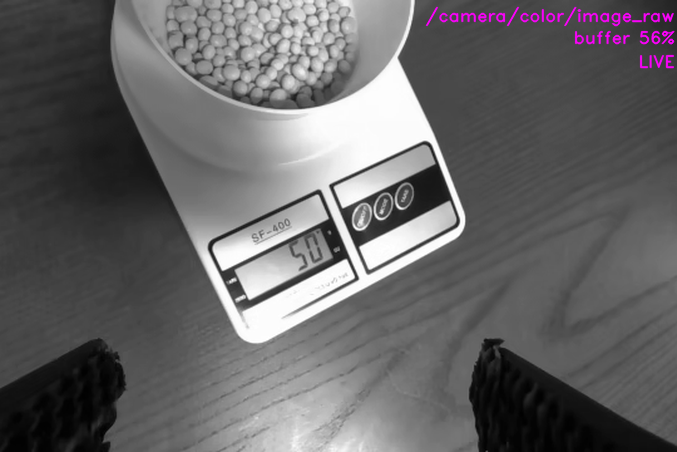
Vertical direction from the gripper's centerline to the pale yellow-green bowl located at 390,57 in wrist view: Up.
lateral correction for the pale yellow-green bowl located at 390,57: Right.
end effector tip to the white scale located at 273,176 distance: 14.0 centimeters.
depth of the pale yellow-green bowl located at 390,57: 17.6 centimeters.
